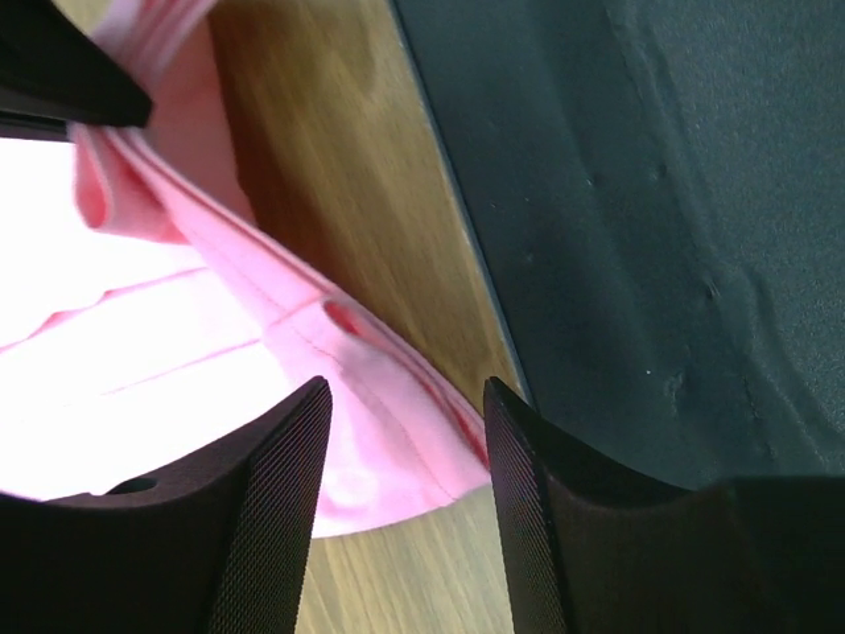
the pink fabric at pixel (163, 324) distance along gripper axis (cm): 7.1
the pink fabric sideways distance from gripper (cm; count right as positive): -11.8
